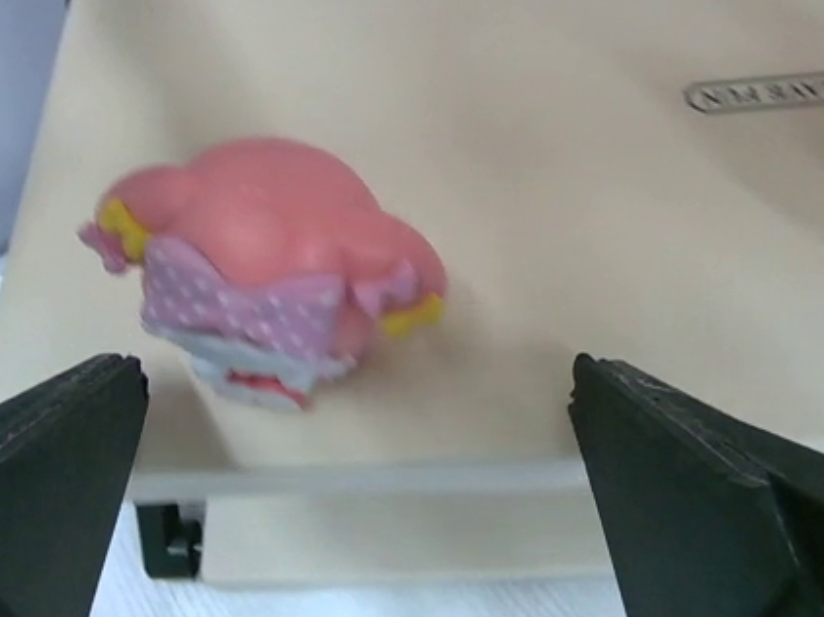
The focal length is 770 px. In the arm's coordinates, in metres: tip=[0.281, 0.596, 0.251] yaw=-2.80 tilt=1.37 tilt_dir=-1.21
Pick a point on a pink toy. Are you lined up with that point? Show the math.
Pink toy: pixel (270, 252)
Spot straight below the gripper: (344, 336)
Error right in the picture ≈ -0.008 m
Error up in the picture ≈ -0.004 m
Picture right, in the arm's axes = (cos(yaw), sin(yaw)) = (cos(-2.80), sin(-2.80)) = (-0.942, -0.335)
Picture up, in the arm's axes = (-sin(yaw), cos(yaw)) = (0.335, -0.942)
Move = error right × picture right + error up × picture up = -0.008 × (-0.942, -0.335) + (-0.004) × (0.335, -0.942) = (0.006, 0.006) m
New position = tip + move = (0.281, 0.596) + (0.006, 0.006) = (0.287, 0.602) m
Distance to move = √(0.006² + 0.006²) = 0.008 m
Lined up (within 0.02 m)? 0.008 < 0.02, so yes
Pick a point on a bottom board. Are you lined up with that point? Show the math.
Bottom board: pixel (399, 535)
Spot straight below the gripper: (344, 336)
Error right in the picture ≈ 0.009 m
Error up in the picture ≈ -0.008 m
Picture right, in the arm's axes = (cos(yaw), sin(yaw)) = (cos(-2.80), sin(-2.80)) = (-0.942, -0.335)
Picture up, in the arm's axes = (-sin(yaw), cos(yaw)) = (0.335, -0.942)
Move = error right × picture right + error up × picture up = 0.009 × (-0.942, -0.335) + (-0.008) × (0.335, -0.942) = (-0.011, 0.005) m
New position = tip + move = (0.281, 0.596) + (-0.011, 0.005) = (0.270, 0.601) m
Distance to move = √((-0.011)² + 0.005²) = 0.012 m
Lined up (within 0.02 m)? 0.012 < 0.02, so yes
